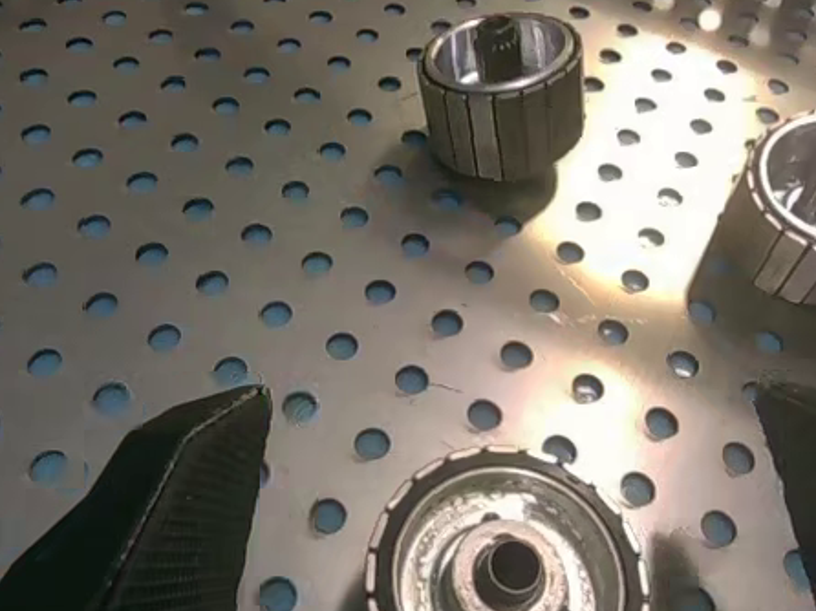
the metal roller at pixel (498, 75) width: 1.3 in
